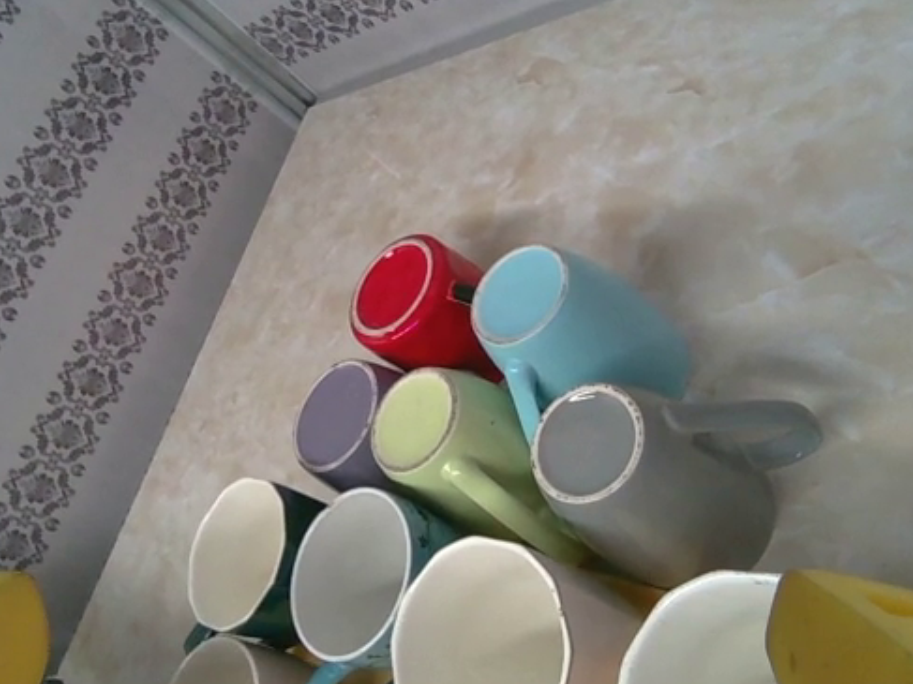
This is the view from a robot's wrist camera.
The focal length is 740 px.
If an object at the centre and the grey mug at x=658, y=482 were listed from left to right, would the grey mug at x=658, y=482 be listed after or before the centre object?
after
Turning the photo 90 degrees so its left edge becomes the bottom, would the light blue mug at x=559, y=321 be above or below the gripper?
above
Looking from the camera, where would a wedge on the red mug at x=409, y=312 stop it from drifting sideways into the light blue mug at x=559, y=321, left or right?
right
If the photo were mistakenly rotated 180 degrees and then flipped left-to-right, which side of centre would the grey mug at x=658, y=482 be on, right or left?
right
